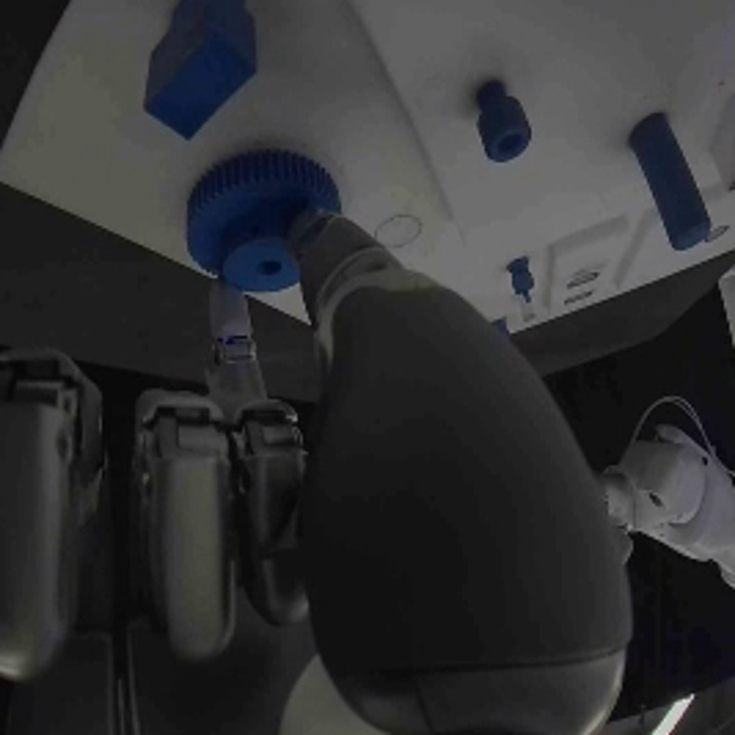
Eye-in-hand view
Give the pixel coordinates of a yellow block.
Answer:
I can't answer that: there isn't a yellow block in the photo.
Estimate the camera's range to the wheel. (Unit: cm) Tell me briefly.
Answer:
The wheel lies at roughly 11.2 cm from the camera.
